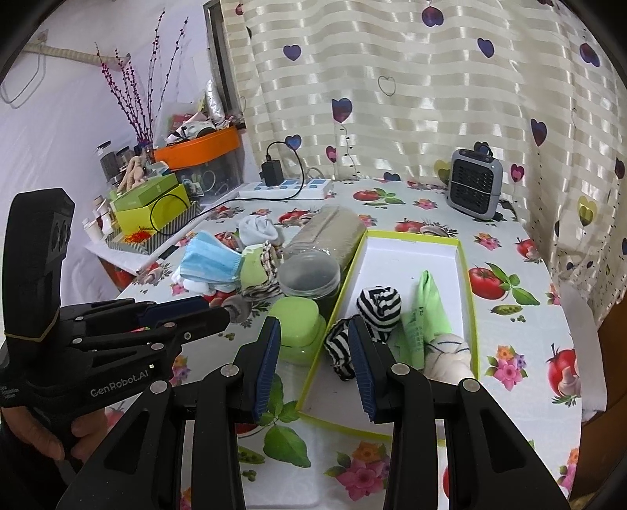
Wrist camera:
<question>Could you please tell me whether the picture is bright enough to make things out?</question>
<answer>Yes, the scene is lit well enough to make out most things clearly.</answer>
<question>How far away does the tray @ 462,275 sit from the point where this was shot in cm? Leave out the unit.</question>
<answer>27.5</answer>
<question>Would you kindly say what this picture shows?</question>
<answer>It shows a black two-fingered gripper held over a table cluttered with cloths, containers and other household items.</answer>
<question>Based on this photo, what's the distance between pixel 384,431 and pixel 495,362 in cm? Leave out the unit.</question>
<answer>14.3</answer>
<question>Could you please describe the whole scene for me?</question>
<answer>A table with a fruit and flower patterned cover holds a shallow white box with a yellow-green rim, with some bundled fabric inside it. Around it are a blue face mask, plastic containers, a small grey appliance and more cloths, with a patterned curtain behind. A hand at the lower left holds a black gripper in the foreground.</answer>
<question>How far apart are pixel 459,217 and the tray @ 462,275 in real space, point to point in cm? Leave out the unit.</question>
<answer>21.5</answer>
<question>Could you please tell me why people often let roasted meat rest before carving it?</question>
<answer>Resting helps the meat keep more of its juices when it is cut.</answer>
